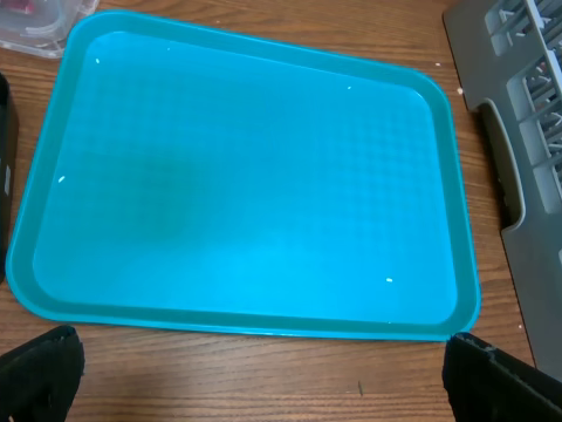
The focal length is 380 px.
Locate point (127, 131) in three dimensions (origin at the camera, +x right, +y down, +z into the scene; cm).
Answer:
(-14.3, -7.3, 34.5)

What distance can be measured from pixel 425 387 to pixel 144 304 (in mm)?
255

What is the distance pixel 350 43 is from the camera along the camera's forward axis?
46.2 centimetres

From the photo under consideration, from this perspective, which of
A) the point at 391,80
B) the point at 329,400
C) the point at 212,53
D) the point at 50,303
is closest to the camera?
the point at 50,303

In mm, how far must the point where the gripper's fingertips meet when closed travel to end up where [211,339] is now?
229

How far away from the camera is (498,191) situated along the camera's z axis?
442 mm

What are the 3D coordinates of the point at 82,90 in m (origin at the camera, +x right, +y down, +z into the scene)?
(-0.186, -0.113, 0.347)

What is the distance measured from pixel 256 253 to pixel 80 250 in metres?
0.147

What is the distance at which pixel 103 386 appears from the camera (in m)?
0.275

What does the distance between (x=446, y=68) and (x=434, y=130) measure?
10.5 cm

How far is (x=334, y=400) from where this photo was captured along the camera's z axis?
0.317m

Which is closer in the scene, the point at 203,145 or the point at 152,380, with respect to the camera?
the point at 152,380

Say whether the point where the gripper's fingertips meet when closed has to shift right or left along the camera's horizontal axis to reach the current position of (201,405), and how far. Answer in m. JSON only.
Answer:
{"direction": "left", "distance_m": 0.056}

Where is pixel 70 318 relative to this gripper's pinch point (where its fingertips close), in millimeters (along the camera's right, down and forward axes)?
(-149, 45, 176)

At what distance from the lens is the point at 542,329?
37.3 centimetres

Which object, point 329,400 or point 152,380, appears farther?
point 329,400

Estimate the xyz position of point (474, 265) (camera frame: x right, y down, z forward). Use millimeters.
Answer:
(192, 54, 384)

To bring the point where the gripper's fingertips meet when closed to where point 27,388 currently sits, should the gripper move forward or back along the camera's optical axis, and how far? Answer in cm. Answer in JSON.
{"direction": "back", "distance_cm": 2.3}

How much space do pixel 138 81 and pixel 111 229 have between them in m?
0.152

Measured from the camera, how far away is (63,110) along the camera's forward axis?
1.083 ft

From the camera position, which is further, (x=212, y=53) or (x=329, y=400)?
(x=212, y=53)

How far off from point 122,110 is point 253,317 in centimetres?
22.5

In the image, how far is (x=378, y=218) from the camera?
387 millimetres

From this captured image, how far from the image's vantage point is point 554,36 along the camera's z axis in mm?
422

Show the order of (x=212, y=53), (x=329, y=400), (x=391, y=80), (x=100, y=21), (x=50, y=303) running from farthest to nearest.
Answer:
(x=391, y=80) → (x=212, y=53) → (x=100, y=21) → (x=329, y=400) → (x=50, y=303)

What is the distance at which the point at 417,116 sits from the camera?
1.468ft

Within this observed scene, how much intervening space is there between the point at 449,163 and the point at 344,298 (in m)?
0.198
